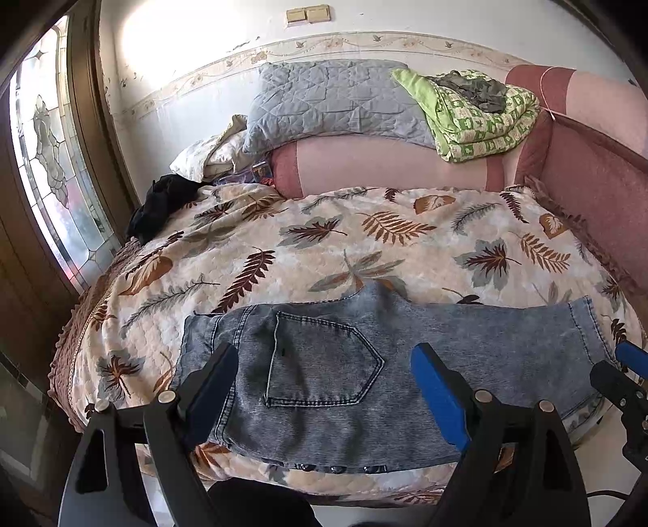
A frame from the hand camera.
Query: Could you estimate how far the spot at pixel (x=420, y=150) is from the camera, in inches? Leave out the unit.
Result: 25.1
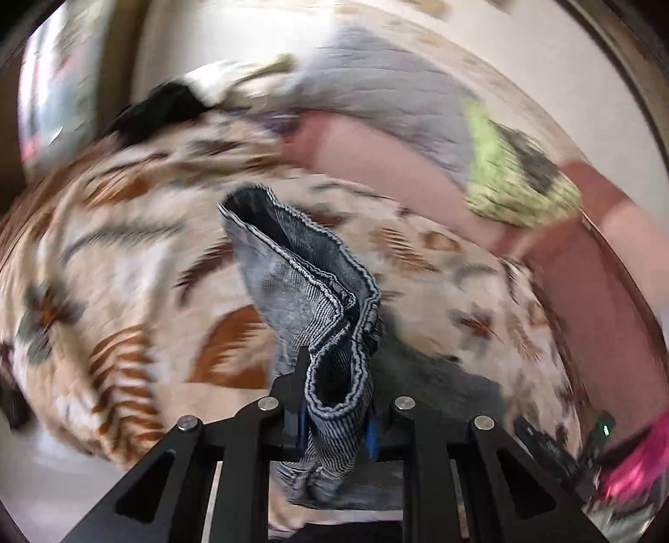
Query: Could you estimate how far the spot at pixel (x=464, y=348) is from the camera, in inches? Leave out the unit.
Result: 15.9
